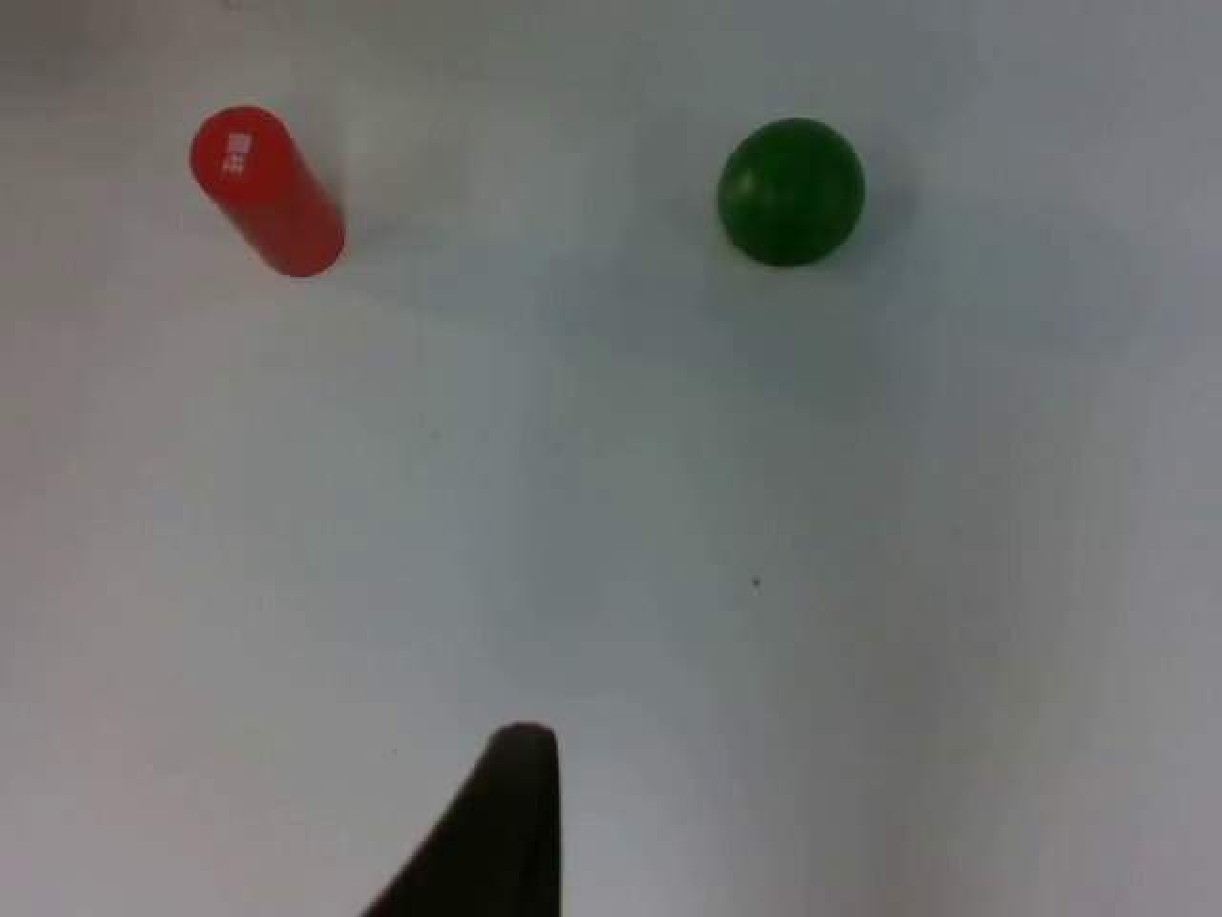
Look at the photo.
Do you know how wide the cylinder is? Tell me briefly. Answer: Maybe 0.027 m.
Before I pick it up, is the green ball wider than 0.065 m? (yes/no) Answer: no
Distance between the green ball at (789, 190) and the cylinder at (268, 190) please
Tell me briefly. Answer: Approximately 0.150 m.
